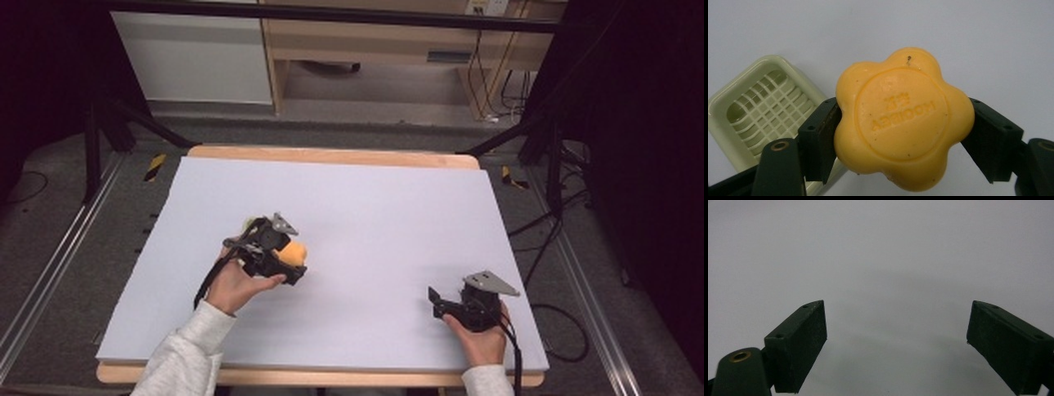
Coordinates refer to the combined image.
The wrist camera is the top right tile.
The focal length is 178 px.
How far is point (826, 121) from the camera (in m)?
0.073
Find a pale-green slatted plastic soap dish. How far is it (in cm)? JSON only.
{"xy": [761, 106], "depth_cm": 16.8}
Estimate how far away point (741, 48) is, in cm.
20.4
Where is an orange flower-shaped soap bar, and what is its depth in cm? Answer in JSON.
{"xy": [903, 118], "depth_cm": 6.8}
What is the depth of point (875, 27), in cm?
20.4
